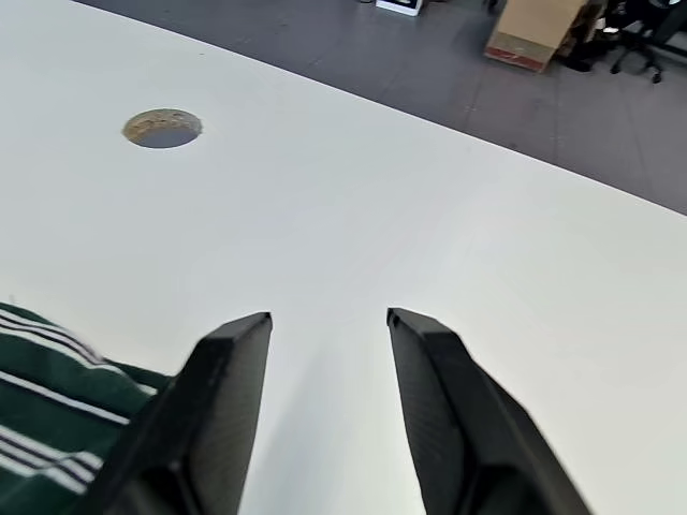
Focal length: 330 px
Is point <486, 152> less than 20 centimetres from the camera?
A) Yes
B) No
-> B
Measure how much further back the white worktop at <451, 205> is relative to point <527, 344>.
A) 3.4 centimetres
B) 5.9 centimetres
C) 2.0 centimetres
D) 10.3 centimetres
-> B
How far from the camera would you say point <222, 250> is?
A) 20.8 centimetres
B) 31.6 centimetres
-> A
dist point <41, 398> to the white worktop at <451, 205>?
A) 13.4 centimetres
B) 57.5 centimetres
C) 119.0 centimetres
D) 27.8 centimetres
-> D
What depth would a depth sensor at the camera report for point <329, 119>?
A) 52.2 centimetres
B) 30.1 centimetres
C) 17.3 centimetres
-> B
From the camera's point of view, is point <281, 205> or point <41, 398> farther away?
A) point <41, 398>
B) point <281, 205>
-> B
